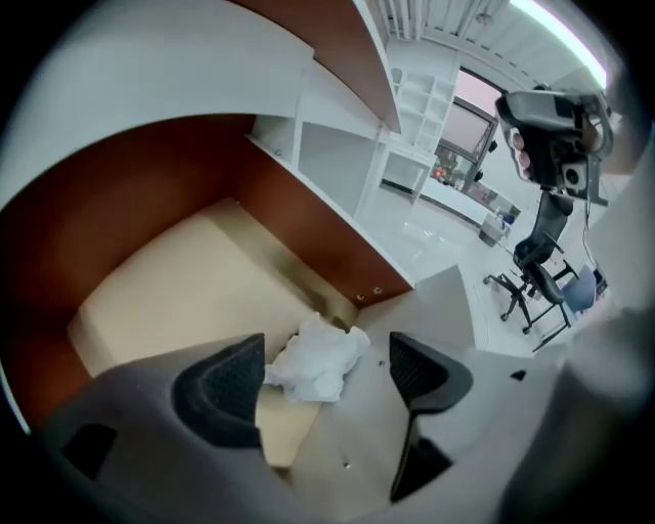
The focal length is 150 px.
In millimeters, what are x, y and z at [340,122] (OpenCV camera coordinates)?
(21, -236, 206)

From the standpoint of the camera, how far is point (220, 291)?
0.476 feet

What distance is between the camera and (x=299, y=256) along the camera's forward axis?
0.224 metres

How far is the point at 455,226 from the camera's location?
7.026 feet

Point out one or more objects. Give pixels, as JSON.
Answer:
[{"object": "open drawer", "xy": [174, 292]}, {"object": "office chair", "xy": [537, 281]}]

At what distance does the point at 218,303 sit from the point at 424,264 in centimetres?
165.8

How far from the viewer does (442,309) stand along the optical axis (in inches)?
4.70

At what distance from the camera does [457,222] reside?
7.439ft

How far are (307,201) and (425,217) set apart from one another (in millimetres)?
2432

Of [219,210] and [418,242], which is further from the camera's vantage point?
[418,242]

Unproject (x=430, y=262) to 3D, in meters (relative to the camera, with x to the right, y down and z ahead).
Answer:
(1.074, 0.003, 1.438)

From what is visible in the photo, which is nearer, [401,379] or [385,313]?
[401,379]

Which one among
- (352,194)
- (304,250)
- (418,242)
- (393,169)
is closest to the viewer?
(304,250)

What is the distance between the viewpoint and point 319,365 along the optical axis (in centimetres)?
13.2

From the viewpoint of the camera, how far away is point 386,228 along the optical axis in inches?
63.27

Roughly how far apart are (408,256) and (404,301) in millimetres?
1438

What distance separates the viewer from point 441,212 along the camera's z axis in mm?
2320

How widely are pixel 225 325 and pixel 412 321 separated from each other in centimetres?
19.0
